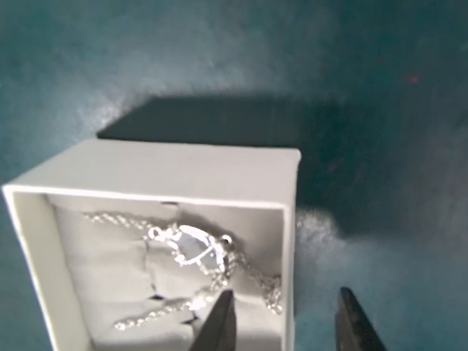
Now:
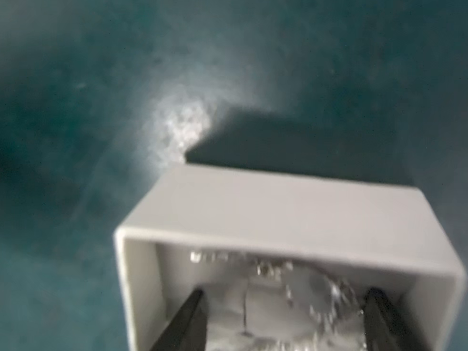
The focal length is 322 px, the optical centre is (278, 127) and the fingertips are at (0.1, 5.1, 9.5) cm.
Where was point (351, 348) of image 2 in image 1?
[254, 303]
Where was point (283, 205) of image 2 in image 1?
[166, 167]
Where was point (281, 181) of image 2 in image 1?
[170, 148]
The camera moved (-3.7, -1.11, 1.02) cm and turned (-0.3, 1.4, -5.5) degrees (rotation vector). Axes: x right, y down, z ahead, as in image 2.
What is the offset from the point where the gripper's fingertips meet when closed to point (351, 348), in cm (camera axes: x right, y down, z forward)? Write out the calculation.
Same point in image 1: (254, 303)
Lens distortion: small
With the camera's turn undone = (254, 303) rotated by (0.3, -1.4, 5.5) degrees = (229, 298)
Disparity in x = 229 - 351 = -122 px
Pixels from centre = 229 - 278 = -49 px
Depth = (focal length * move right - pixels from centre * move ahead) / disparity = (322 * (-3.7) - (-49) * 1.02) / (-122) = (-1191.4 - (-49.98)) / (-122) = -1141.42 / (-122) = 9.4 cm
Right of the camera ~ 2.1 cm
Down from the camera ~ 6.0 cm
Offset = (right, down, depth) - fingertips = (2.1, 6.0, 9.4) - (0.1, 5.1, 9.5) = (2.0, 0.9, -0.1) cm
Between the fingers? maybe
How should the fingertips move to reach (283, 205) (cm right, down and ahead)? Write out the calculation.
Same point in image 1: (166, 167)
Lens distortion: small
With the camera's turn undone = (166, 167) rotated by (0.3, -1.4, 5.5) degrees = (154, 154)
Disparity in x = 154 - 283 = -129 px
Pixels from centre = 154 - 278 = -124 px
Depth = (focal length * move right - pixels from centre * move ahead) / disparity = (322 * (-3.7) - (-124) * 1.02) / (-129) = (-1191.4 - (-126.48)) / (-129) = -1064.92 / (-129) = 8.3 cm
Right of the camera = (x - centre x) * depth / focal length = (283 - 278) * 8.3 / 322 = 0.1 cm
Down from the camera = (y - centre y) * depth / focal length = (205 - 127) * 8.3 / 322 = 2.0 cm
Offset = (right, down, depth) - fingertips = (0.1, 2.0, 8.3) - (0.1, 5.1, 9.5) = (0.0, -3.1, -1.2) cm
Between the fingers? no
